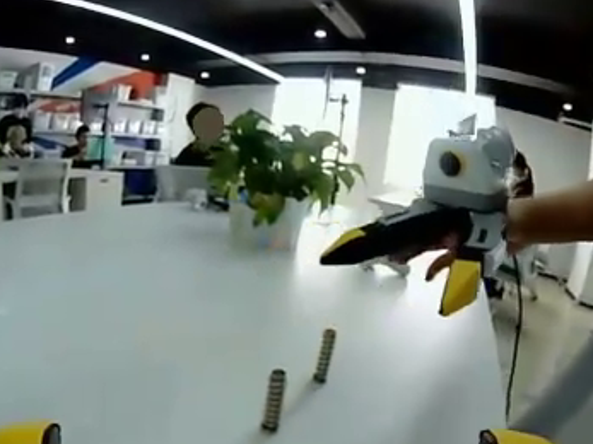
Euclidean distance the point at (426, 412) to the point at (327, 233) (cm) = 88.4
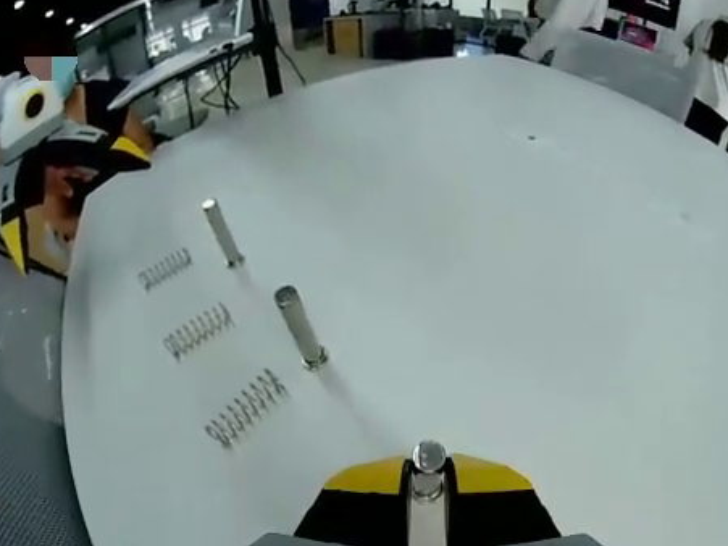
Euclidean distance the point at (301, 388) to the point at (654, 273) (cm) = 28.7
